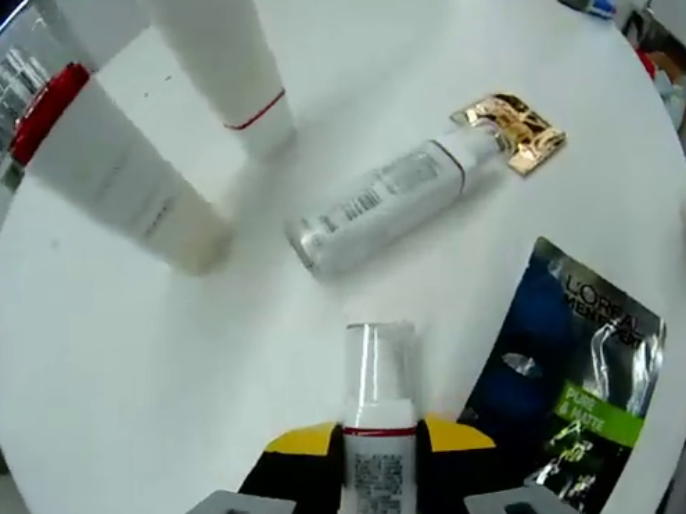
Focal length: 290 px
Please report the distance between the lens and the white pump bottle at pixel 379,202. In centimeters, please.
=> 11.8 centimeters
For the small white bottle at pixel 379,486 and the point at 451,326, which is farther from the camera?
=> The point at 451,326
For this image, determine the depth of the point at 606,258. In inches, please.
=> 4.7 inches
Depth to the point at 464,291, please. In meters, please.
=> 0.126 meters
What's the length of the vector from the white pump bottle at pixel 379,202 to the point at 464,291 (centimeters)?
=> 5.7 centimeters
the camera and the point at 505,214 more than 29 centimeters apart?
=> No
